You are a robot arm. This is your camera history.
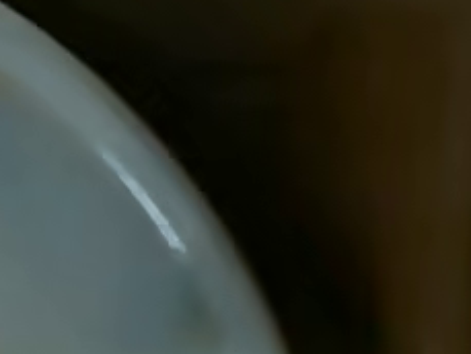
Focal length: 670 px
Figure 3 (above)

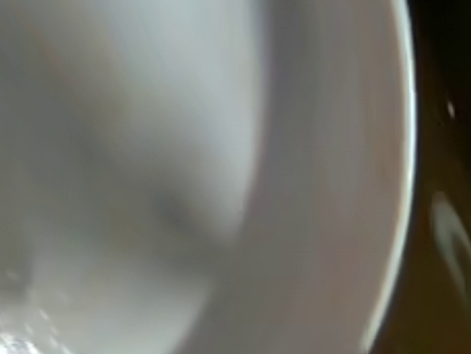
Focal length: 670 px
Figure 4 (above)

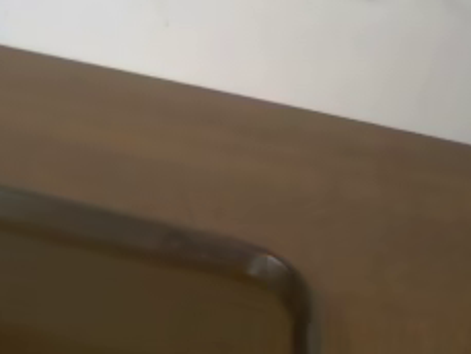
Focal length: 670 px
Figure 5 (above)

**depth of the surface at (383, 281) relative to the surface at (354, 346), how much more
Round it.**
Depth difference is 0.06 m.

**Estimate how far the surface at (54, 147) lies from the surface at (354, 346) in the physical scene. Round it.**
Around 0.26 m, point to point.

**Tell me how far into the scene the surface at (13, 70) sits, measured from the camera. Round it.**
Around 0.59 m.

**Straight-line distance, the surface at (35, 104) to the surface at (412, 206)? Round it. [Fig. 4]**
Close to 0.06 m.

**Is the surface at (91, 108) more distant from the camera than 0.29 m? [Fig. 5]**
Yes.

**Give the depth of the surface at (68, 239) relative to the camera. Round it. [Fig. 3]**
The camera is 0.11 m from the surface at (68, 239).

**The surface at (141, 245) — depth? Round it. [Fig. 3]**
The camera is 0.11 m from the surface at (141, 245).

